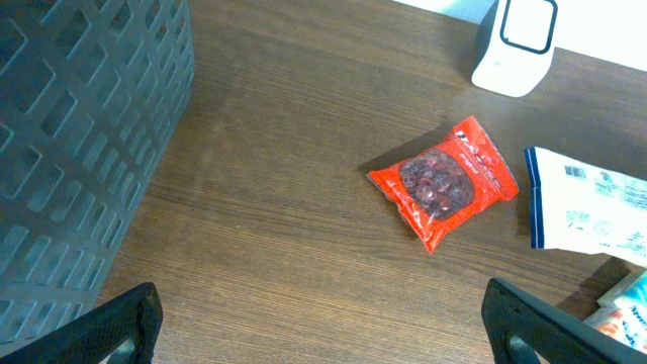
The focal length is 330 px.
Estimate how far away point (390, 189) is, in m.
0.378
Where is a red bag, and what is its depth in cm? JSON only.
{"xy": [443, 185], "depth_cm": 38.1}
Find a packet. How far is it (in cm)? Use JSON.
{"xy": [587, 198], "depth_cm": 39.9}
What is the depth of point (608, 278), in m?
0.400
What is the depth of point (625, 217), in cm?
38.3
